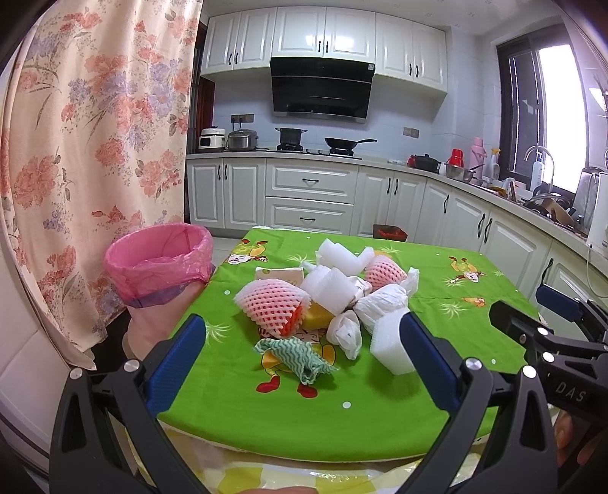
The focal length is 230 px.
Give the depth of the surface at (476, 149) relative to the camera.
1.32 m.
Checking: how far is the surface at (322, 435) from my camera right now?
0.20 m.
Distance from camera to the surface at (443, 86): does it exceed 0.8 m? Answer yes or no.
Yes.
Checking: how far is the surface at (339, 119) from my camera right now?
2.06 m.
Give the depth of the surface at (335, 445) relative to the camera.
0.19 m.
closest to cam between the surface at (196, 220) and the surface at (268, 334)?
The surface at (268, 334).
